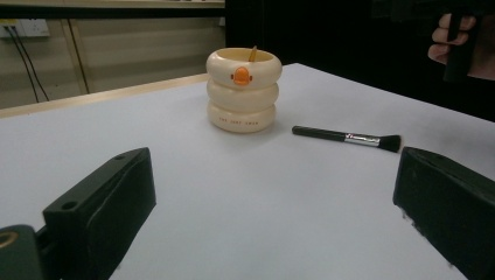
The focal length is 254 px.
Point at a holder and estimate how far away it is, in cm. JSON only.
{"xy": [243, 90], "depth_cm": 32.2}
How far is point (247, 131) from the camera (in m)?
0.350
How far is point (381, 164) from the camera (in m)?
0.314
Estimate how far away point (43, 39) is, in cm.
117.4
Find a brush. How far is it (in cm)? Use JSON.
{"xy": [348, 138], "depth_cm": 35.1}
